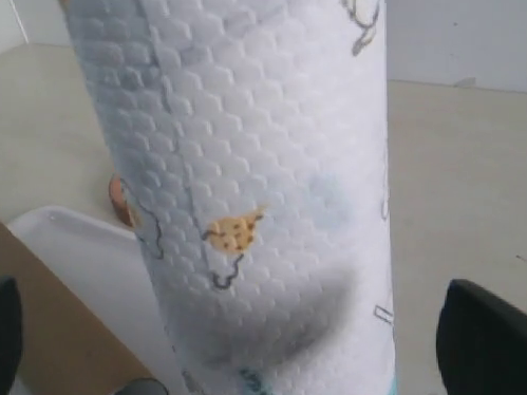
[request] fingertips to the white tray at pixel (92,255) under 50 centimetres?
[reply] Yes
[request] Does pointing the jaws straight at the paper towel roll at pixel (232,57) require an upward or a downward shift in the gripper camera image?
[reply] Up
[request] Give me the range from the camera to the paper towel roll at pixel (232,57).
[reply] 11.0 centimetres
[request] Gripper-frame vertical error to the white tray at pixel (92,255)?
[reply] 13.4 centimetres down
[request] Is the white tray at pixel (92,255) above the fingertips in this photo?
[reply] Yes
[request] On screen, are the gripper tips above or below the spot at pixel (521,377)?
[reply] Above
